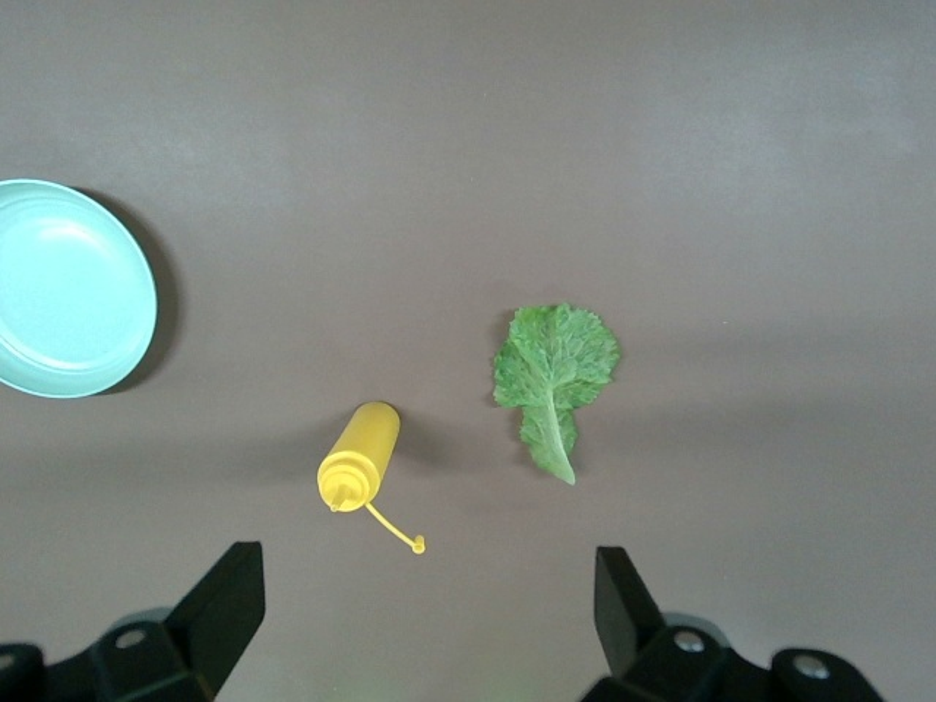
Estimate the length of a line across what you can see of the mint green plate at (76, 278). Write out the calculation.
True span ≈ 18.9 cm
Edge pixels: (78, 192), (78, 395)
Span in pixels = 395 - 192 = 203 px
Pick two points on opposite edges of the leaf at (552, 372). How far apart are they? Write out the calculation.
True span ≈ 13.7 cm
Edge pixels: (526, 442), (576, 309)
Span in pixels = √((576 - 526)² + (442 - 309)²) = 142 px
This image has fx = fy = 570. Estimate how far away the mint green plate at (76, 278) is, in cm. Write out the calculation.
Depth = focal length × true span / span in pixels = 570 × 18.9 / 203 = 53.1 cm
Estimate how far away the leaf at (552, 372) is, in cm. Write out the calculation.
Depth = focal length × true span / span in pixels = 570 × 13.7 / 142 = 55.0 cm
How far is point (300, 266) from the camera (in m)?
0.530
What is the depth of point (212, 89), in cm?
49.5
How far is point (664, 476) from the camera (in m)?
0.580
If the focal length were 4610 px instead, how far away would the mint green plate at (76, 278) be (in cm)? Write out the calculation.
Depth = focal length × true span / span in pixels = 4610 × 18.9 / 203 = 429.2 cm
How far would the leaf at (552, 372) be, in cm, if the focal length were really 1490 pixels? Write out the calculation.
Depth = focal length × true span / span in pixels = 1490 × 13.7 / 142 = 143.8 cm
